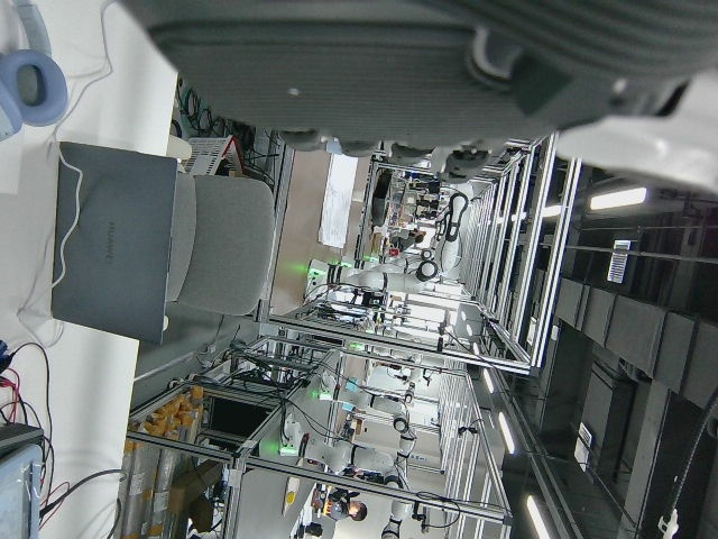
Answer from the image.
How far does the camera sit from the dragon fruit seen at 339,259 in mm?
I don't see a dragon fruit.

